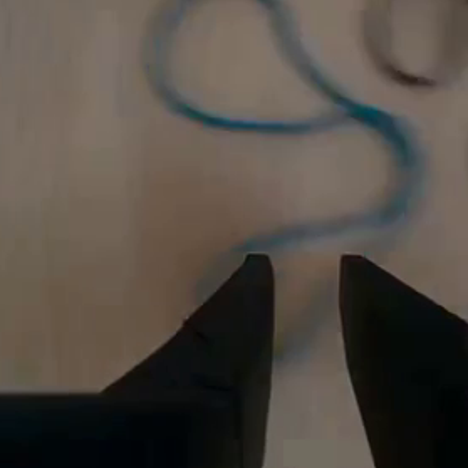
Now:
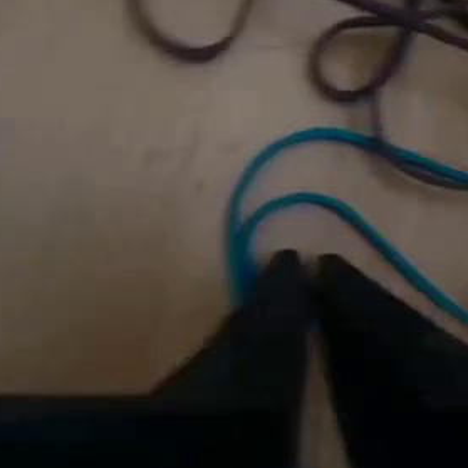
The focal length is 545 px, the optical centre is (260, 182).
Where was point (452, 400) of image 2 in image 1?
on the gripper
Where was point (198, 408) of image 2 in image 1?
on the gripper
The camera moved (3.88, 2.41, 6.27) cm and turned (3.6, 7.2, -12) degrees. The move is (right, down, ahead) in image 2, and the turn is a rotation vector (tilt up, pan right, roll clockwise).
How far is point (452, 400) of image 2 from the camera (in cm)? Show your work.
In image 1: it moves with the camera, so can't triangulate
Depth by eye ≈ 5.3 cm
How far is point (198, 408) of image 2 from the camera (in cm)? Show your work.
In image 1: it moves with the camera, so can't triangulate
Depth by eye ≈ 3.5 cm
